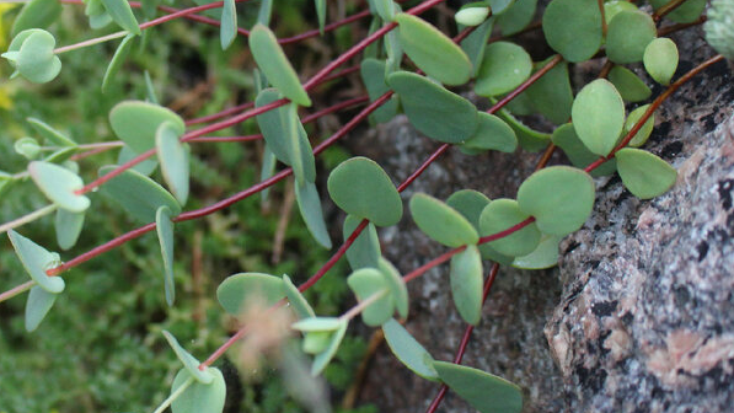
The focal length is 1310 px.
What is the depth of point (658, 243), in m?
0.227
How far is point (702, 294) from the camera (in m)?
0.215
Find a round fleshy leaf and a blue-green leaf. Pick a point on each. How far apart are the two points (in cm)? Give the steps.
Round fleshy leaf: at (434, 107), depth ~ 22.6 cm
Blue-green leaf: at (483, 391), depth ~ 22.1 cm
Gap across the image ~ 4.8 cm
Depth gap = 22.6 - 22.1 = 0.5 cm
Straight-line distance = sqrt(gap across the image**2 + depth gap**2) = sqrt(4.8**2 + 0.5**2) = 4.8 cm
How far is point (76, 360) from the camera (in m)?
0.311
